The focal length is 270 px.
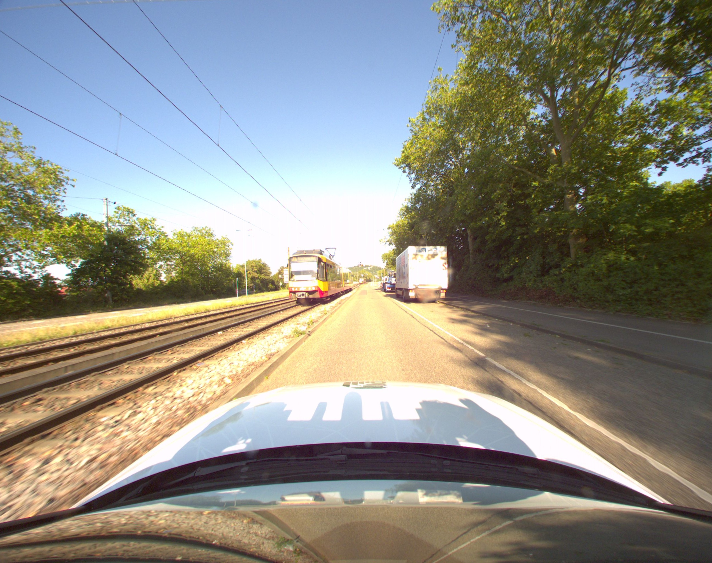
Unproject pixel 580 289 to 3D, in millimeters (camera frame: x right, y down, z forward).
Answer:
(9022, 370, 10928)

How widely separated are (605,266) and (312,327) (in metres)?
11.2

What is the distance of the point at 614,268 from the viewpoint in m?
10.4

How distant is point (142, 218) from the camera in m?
31.5

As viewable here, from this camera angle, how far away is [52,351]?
669 centimetres

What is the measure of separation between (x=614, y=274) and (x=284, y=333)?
12.4m

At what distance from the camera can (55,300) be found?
2406 centimetres

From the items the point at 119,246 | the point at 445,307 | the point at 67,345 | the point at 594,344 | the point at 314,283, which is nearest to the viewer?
the point at 594,344

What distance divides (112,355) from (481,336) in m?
8.74

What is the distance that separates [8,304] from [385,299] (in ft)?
91.5

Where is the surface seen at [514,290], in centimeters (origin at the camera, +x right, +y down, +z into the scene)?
(916, 60, 1591)

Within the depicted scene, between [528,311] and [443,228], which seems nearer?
[528,311]

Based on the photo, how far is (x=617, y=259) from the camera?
1015 centimetres

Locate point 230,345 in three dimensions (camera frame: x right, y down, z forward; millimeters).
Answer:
(-3131, 1562, 6393)

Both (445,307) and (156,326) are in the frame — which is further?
(445,307)

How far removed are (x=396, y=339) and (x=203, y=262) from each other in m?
44.7

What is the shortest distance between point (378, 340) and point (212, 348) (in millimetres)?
4121

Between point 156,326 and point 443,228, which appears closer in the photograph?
point 156,326

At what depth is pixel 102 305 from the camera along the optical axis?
27549 mm

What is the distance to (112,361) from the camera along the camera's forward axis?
16.8ft

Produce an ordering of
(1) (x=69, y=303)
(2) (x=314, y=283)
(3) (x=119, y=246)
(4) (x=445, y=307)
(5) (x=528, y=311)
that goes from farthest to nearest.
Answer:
(3) (x=119, y=246)
(1) (x=69, y=303)
(2) (x=314, y=283)
(4) (x=445, y=307)
(5) (x=528, y=311)

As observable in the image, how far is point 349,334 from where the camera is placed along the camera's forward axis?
7669mm

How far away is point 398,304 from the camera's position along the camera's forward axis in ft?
57.1
